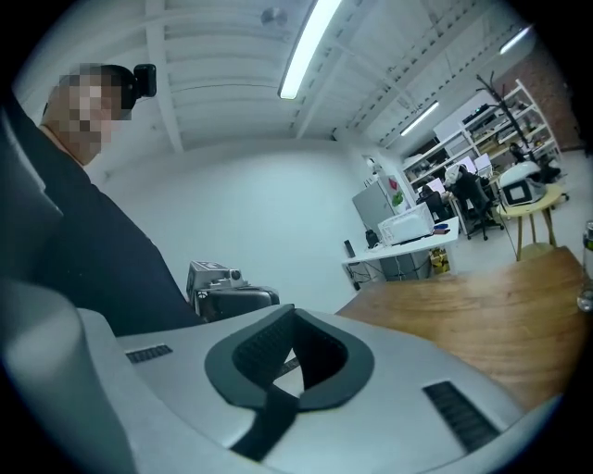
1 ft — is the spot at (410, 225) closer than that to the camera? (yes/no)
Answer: No.
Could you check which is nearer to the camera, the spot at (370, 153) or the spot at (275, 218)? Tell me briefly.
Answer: The nearer one is the spot at (275, 218).
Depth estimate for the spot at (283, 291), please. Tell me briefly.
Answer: That's 4.4 ft.
